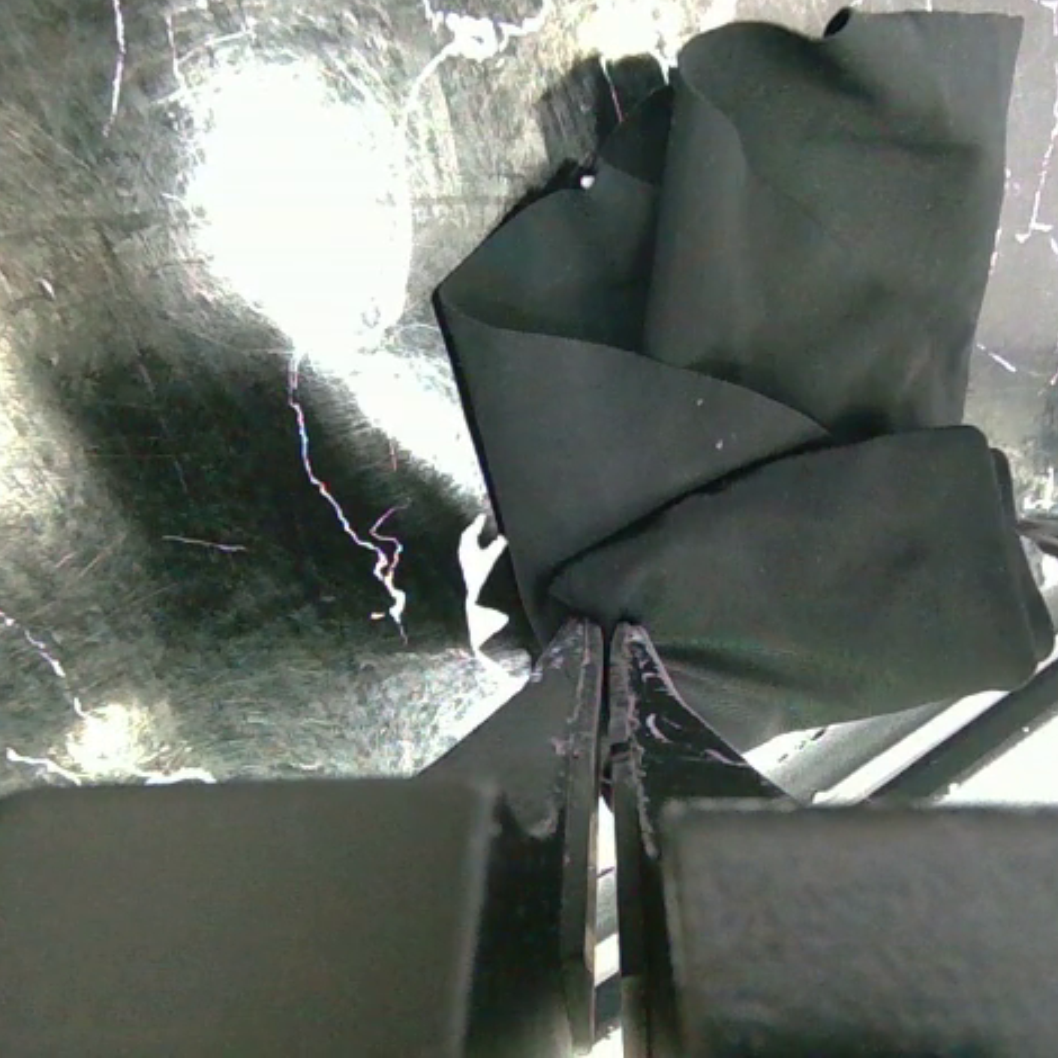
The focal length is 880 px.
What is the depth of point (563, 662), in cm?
11.8
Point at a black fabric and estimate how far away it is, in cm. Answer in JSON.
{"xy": [712, 347], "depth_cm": 14.4}
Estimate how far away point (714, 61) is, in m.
0.129
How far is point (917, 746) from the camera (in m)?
0.236
